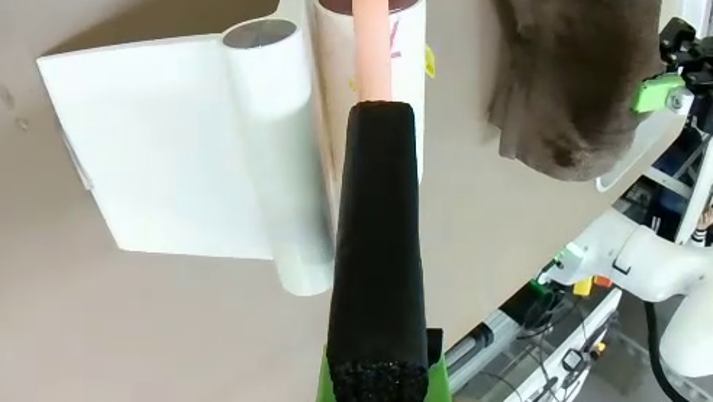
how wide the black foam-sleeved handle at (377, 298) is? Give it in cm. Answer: 1.8
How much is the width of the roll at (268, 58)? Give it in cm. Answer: 2.5
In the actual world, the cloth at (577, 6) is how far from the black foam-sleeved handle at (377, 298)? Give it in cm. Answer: 26.1
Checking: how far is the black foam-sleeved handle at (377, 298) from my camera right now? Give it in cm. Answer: 10.6
